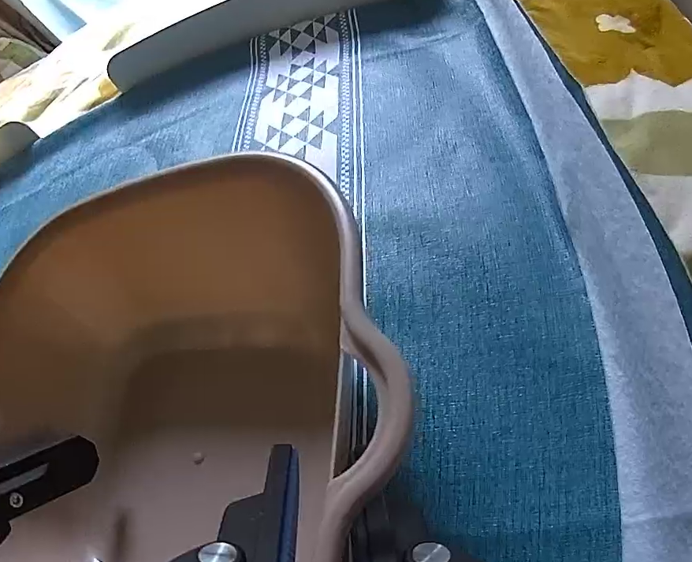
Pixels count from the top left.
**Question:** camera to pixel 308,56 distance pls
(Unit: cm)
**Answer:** 26.5 cm

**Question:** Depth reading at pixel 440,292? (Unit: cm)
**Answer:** 15.9 cm

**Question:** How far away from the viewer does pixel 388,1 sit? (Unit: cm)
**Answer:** 26.5 cm

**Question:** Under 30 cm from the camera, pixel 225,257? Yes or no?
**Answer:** yes

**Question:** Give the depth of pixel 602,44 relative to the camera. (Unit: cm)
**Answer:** 43.1 cm

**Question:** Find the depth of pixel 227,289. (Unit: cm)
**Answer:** 15.9 cm

